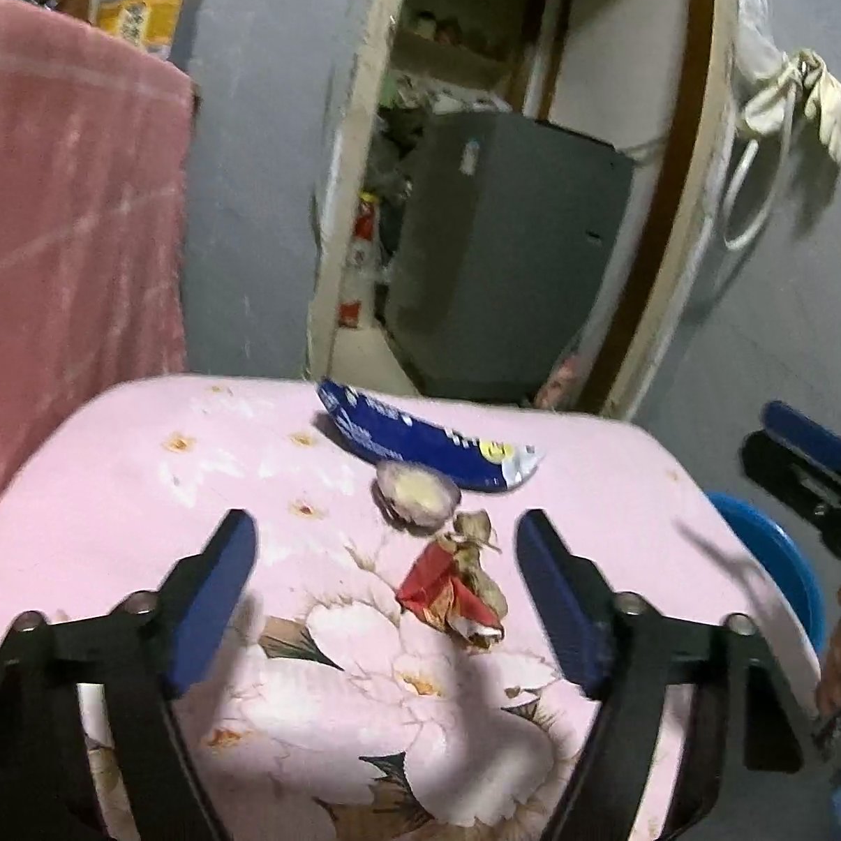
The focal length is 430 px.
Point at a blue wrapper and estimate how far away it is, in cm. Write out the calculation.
Location: (377, 429)
Edge pixels: (328, 413), (525, 478)
Size in the image = √((525 - 328)² + (478 - 413)²) = 207 px
True size ≈ 11.9 cm
Depth = focal length × true size / size in the image = 430 × 11.9 / 207 = 24.7 cm
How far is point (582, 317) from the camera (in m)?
1.196
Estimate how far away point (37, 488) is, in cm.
15.9
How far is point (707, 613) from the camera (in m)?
0.165
